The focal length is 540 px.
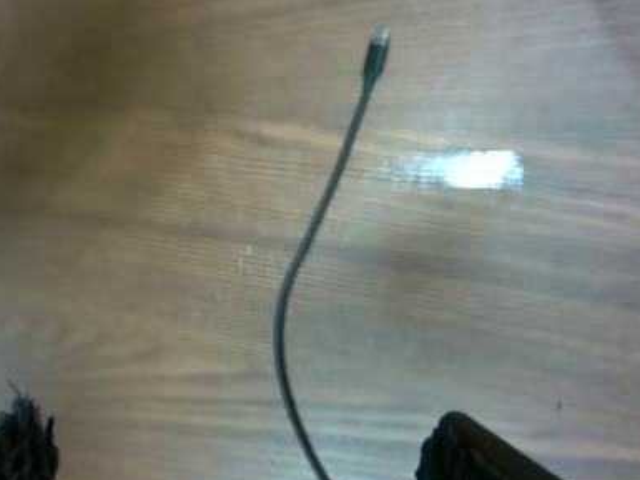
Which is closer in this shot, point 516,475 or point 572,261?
point 516,475

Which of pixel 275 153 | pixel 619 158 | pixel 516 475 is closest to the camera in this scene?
pixel 516 475

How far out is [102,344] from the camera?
1.271 feet

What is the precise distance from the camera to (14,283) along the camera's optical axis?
0.402 metres

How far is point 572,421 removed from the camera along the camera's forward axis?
12.69 inches

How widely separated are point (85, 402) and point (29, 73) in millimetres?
256

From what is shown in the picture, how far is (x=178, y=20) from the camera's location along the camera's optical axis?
1.174 ft

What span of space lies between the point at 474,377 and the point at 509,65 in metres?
0.181

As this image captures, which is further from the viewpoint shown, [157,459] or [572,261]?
[157,459]

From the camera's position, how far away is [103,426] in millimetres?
392

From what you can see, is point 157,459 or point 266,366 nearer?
point 266,366

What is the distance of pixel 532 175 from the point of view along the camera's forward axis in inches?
12.53

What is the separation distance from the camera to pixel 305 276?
35.0 cm

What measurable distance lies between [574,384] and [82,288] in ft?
1.083

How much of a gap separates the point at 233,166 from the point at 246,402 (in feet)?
0.526

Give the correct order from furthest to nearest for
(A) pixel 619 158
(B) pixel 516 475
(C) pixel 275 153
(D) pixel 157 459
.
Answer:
1. (D) pixel 157 459
2. (C) pixel 275 153
3. (A) pixel 619 158
4. (B) pixel 516 475

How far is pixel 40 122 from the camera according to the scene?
1.269ft

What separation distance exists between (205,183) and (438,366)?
18.9cm

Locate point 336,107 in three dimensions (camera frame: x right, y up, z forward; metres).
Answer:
(0.009, 0.083, 0.339)

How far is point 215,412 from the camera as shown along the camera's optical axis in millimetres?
370

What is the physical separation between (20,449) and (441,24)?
315mm

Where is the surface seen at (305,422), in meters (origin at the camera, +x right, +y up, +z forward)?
(-0.011, -0.120, 0.356)

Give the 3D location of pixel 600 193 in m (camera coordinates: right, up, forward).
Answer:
(0.150, 0.025, 0.312)
